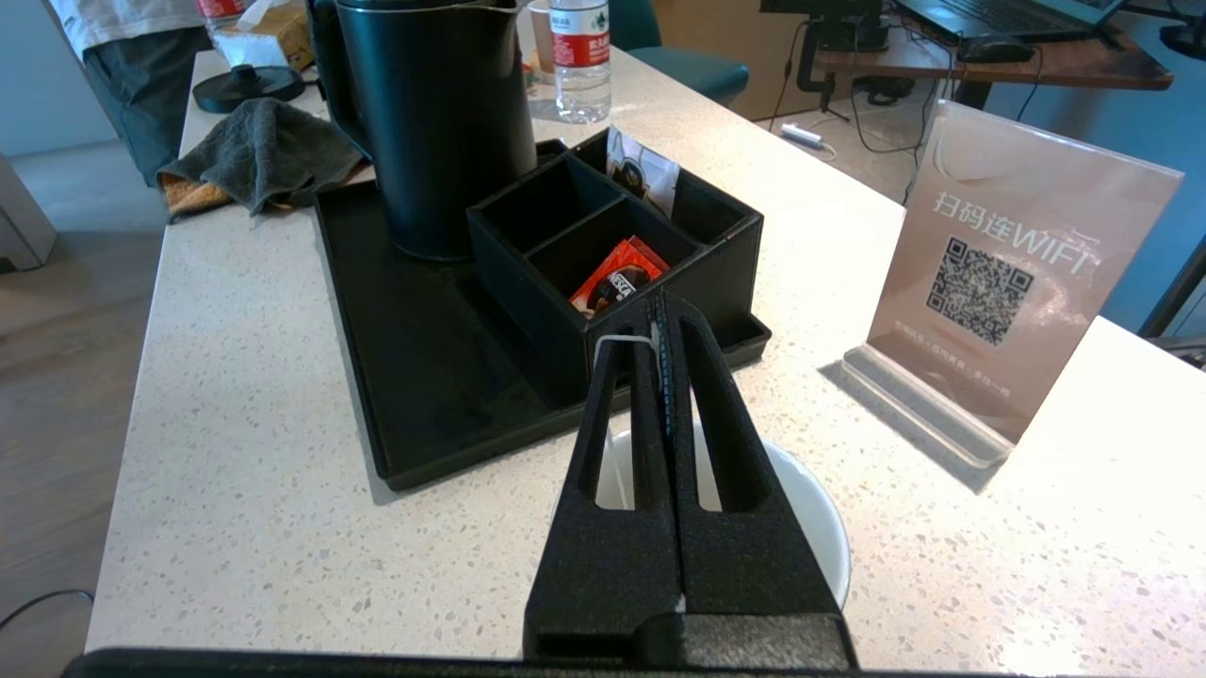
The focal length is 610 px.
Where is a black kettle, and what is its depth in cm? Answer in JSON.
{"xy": [420, 62], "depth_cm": 40.0}
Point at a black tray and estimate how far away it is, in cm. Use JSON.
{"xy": [463, 403], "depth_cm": 36.6}
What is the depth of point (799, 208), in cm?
53.5
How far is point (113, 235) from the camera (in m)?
2.421
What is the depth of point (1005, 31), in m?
1.027
